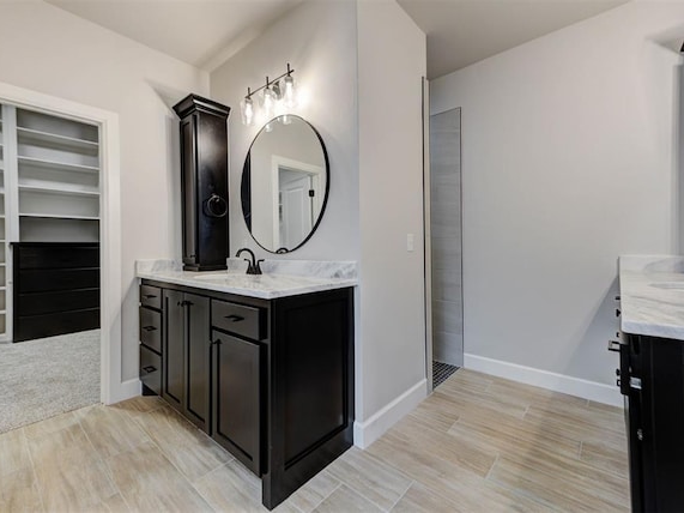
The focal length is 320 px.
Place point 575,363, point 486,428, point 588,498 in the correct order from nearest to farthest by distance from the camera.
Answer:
point 588,498 → point 486,428 → point 575,363

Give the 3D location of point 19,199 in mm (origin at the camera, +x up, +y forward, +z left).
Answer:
(673, 3913, 3806)

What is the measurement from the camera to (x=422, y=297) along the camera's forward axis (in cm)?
227

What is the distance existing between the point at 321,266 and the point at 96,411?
1807 millimetres

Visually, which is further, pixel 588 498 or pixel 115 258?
pixel 115 258

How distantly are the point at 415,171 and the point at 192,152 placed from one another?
166 cm

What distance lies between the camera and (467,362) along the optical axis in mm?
2748

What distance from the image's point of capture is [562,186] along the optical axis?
226 cm

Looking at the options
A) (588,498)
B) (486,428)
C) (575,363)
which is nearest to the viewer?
(588,498)

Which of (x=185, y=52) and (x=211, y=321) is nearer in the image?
(x=211, y=321)

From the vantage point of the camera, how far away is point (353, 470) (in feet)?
5.10

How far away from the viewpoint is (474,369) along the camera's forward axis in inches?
106

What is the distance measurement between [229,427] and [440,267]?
2102mm

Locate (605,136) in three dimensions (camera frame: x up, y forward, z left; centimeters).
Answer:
(79, 208, -174)

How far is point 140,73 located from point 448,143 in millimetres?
2506

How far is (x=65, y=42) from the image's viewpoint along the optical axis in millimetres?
2147

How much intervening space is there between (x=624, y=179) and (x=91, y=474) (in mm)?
3385

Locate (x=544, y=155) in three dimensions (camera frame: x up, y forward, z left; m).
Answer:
(0.74, 2.33, -1.49)

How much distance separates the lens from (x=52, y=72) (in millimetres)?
2097

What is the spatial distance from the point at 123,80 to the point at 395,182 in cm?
212

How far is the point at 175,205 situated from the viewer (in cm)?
264

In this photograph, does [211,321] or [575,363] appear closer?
[211,321]

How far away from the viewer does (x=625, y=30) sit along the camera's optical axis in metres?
1.98
